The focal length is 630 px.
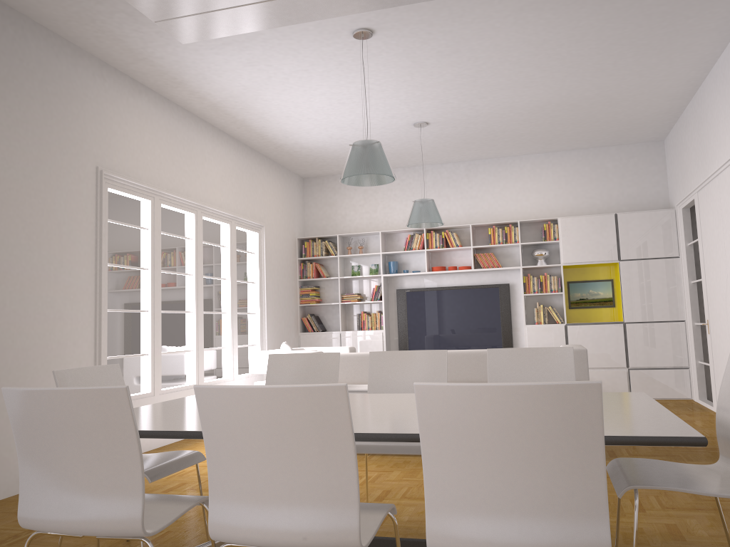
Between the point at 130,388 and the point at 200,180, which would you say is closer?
the point at 130,388

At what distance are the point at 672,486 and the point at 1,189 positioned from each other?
14.6 feet

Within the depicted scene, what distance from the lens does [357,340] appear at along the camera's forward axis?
9.35 metres

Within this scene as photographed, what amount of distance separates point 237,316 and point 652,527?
5462 mm

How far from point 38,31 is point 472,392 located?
478cm

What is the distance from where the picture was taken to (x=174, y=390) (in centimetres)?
634

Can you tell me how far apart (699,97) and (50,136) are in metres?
6.39

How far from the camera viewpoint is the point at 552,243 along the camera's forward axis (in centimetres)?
891

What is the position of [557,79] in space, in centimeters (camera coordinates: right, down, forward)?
(195, -183, 640)

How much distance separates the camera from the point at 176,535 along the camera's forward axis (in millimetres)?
3396

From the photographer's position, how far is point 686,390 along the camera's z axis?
809 centimetres

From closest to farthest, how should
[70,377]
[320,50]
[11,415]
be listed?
[11,415], [70,377], [320,50]

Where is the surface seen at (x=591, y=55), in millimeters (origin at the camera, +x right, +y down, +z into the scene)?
(2093, -1898, 5845)

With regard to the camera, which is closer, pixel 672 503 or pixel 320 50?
pixel 672 503

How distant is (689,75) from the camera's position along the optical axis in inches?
253

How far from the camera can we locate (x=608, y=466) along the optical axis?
2.66m

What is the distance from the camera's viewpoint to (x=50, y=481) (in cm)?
203

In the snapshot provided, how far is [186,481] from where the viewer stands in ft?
15.1

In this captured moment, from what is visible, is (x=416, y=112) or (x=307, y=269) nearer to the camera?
(x=416, y=112)

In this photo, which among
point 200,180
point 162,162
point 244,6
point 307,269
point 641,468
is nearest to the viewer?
point 641,468

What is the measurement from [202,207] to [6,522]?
3947mm

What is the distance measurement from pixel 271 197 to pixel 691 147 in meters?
5.37

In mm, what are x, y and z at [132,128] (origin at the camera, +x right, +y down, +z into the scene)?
(-2184, -1241, 5948)
